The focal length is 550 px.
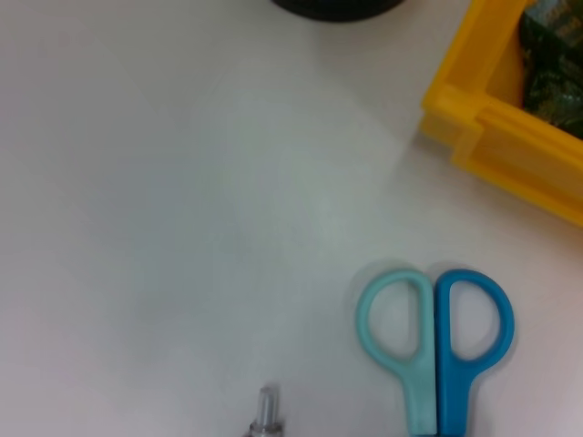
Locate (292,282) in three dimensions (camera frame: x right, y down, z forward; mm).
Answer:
(-2, 22, 194)

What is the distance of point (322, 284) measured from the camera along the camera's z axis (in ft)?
0.634

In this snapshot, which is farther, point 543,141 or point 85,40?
point 85,40

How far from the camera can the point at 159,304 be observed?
19.5 centimetres

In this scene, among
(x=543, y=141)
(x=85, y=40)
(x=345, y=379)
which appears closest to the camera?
(x=543, y=141)

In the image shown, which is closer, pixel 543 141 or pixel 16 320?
pixel 543 141

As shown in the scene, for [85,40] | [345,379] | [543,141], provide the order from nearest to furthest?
[543,141]
[345,379]
[85,40]

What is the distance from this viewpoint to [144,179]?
0.662 ft

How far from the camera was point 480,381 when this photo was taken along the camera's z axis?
186 millimetres

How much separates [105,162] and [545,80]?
0.155 metres

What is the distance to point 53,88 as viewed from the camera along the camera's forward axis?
209mm

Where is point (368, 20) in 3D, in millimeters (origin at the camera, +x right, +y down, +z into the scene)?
(26, -75, 208)

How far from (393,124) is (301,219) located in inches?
1.91

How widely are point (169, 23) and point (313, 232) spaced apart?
0.318ft

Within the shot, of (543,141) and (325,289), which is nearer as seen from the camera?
(543,141)

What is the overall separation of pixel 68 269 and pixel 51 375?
37 millimetres

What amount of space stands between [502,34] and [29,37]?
0.571 feet

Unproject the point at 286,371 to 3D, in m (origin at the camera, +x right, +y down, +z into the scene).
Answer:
(-0.004, 0.052, 0.189)

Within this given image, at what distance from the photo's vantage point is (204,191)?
0.200 meters

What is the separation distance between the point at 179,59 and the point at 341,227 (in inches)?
3.45

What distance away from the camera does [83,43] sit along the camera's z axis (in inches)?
8.30

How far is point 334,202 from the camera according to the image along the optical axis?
19.8 cm

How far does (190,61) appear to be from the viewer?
208 mm
